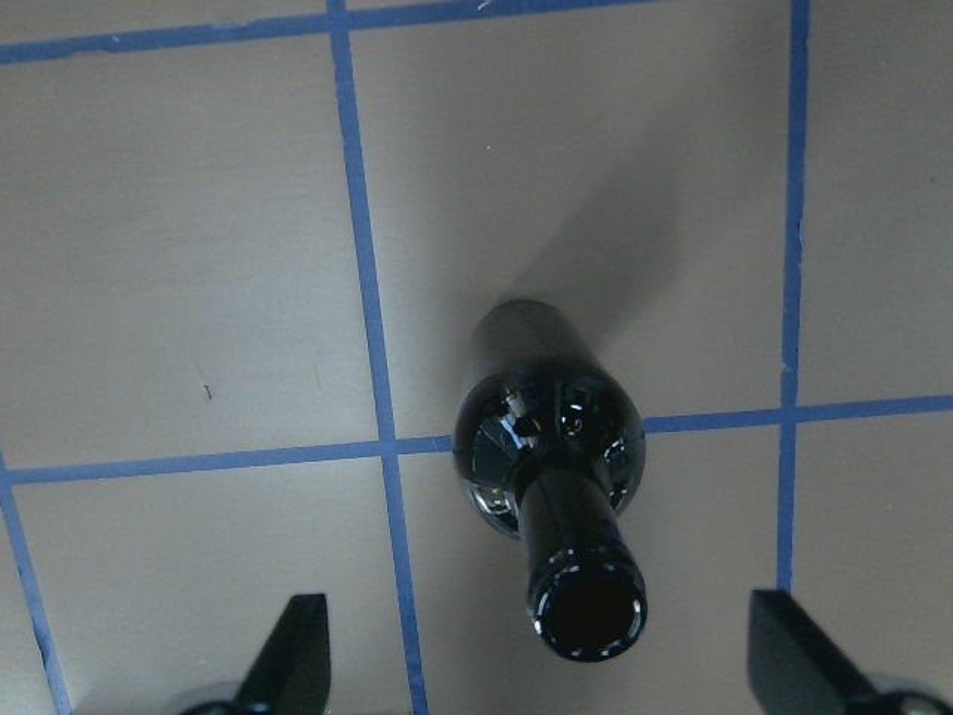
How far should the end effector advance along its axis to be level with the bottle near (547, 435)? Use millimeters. 76 millimeters.
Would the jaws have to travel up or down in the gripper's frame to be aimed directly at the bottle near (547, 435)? Up.
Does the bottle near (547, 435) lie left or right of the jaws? Right.
